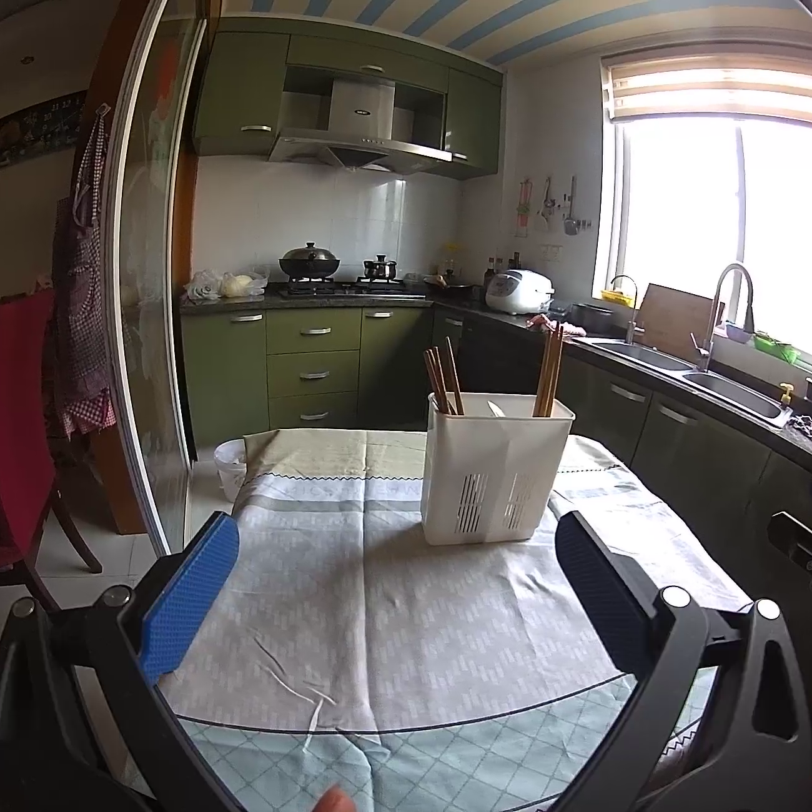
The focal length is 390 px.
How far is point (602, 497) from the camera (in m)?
0.49
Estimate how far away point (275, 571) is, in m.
0.34
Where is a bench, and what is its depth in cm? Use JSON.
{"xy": [336, 624], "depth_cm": 29.3}
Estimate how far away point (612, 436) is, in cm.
106.2
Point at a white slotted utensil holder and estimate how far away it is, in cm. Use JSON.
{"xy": [493, 474], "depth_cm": 36.6}
